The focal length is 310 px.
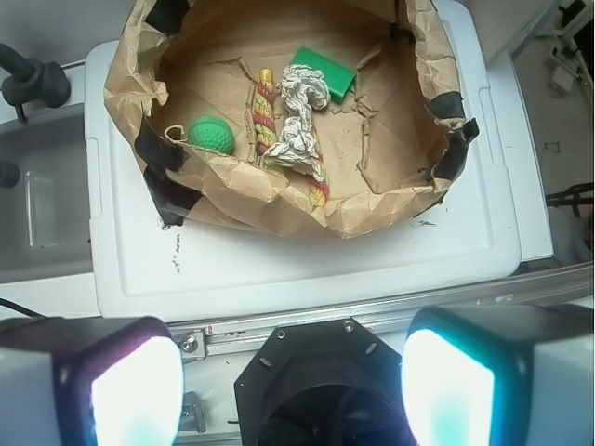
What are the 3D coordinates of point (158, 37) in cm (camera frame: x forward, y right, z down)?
(22.6, -9.5, -14.6)

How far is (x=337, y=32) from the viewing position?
1.001ft

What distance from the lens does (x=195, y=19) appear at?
27.4cm

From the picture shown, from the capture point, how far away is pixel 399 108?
29.8cm

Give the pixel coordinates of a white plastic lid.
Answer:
(307, 259)

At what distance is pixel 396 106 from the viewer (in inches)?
11.77

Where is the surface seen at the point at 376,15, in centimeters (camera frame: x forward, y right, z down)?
(28.5, 9.1, -20.7)

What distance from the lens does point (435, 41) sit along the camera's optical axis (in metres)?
0.198

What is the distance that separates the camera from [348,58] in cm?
30.5

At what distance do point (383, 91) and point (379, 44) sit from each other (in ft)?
0.163

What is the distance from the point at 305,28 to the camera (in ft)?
0.996

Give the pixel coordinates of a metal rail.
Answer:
[390, 312]

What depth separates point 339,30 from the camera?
11.99 inches
